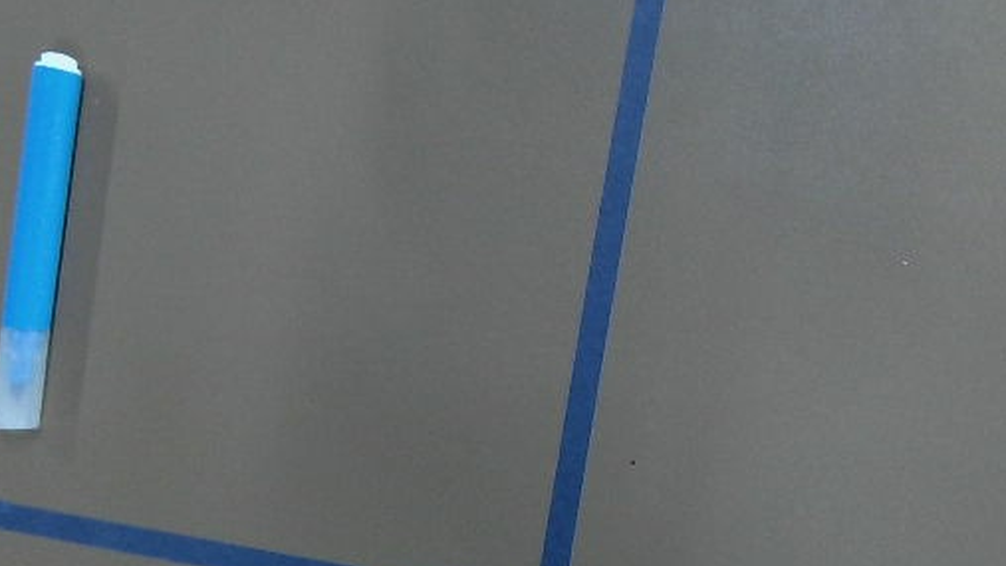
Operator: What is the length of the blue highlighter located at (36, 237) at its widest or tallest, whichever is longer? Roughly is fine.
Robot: 13 centimeters.
